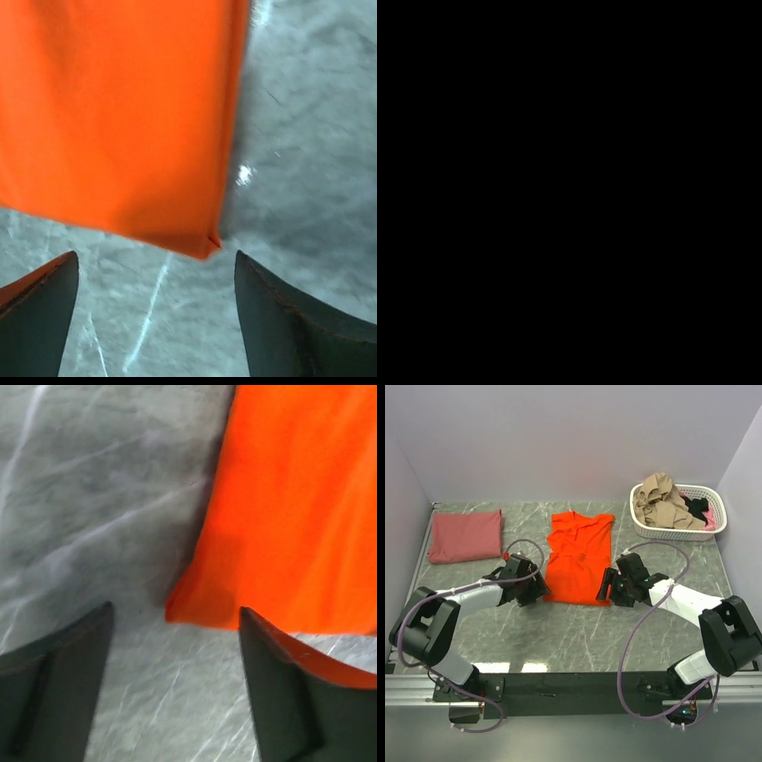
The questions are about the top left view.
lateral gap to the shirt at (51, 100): left by 4.8 cm
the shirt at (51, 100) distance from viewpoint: 16.1 cm
